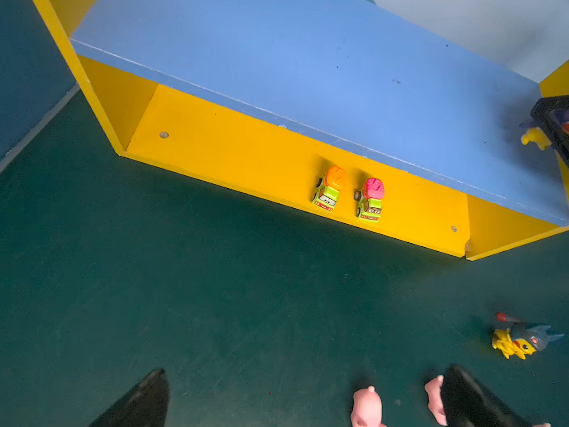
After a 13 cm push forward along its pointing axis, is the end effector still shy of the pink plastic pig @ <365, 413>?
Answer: no
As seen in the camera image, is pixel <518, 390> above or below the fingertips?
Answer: below
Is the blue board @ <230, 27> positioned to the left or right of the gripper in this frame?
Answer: left
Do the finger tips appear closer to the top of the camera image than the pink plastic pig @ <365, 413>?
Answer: yes
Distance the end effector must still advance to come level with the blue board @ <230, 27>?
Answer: 23.0 cm
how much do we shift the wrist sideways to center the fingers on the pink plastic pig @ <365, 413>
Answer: right by 6.3 cm
